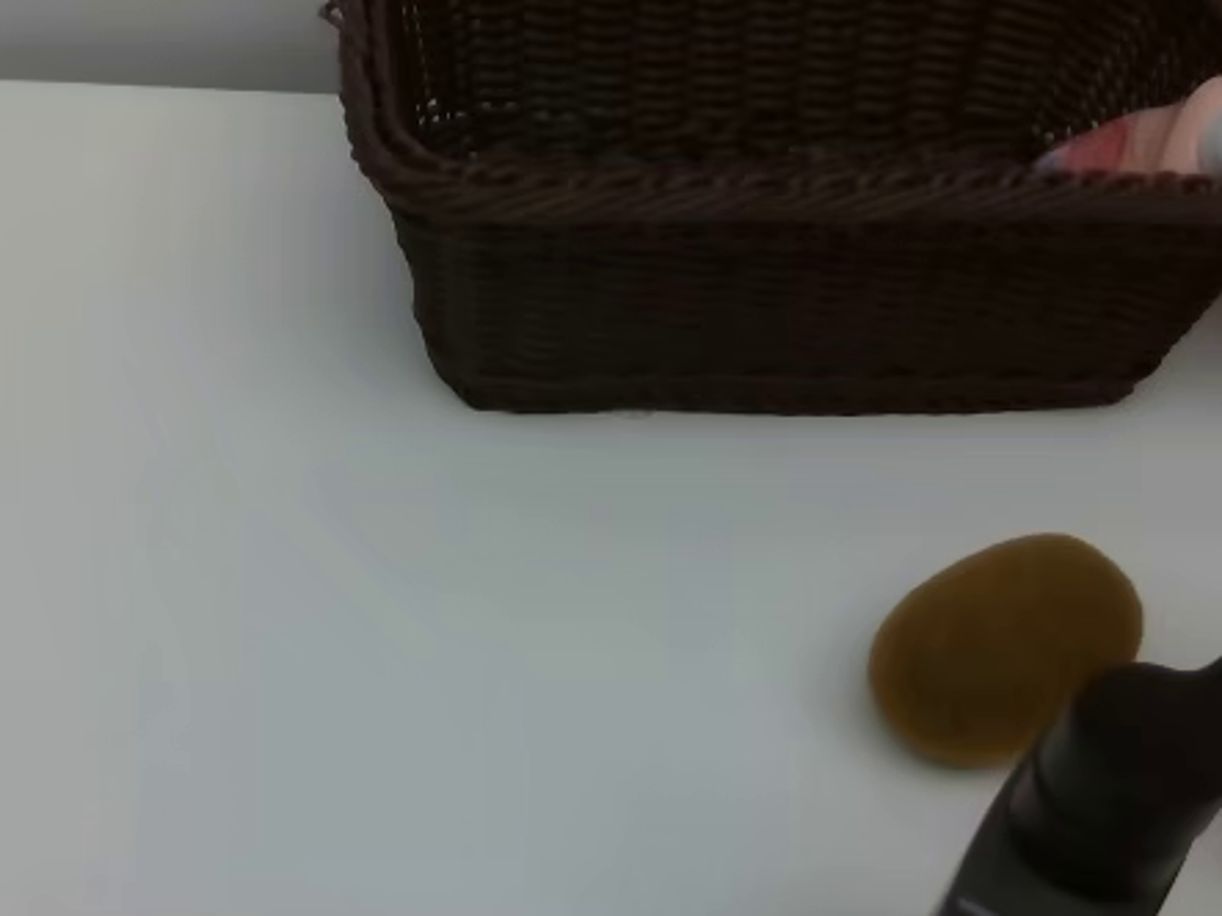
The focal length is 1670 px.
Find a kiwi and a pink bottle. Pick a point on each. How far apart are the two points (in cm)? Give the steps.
Kiwi: pixel (1002, 646), depth ≈ 48.2 cm
Pink bottle: pixel (1182, 128), depth ≈ 56.5 cm
Offset in the image plane ≈ 19.4 cm
Depth offset = 56.5 - 48.2 = 8.3 cm
Distance = √(offset in the image plane² + depth offset²) = √(19.4² + 8.3²) = 21.1 cm
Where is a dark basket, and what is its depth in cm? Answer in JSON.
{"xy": [795, 252], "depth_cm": 53.8}
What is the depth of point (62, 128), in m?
0.72
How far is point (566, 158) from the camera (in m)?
0.72
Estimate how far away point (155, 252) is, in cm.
66.7
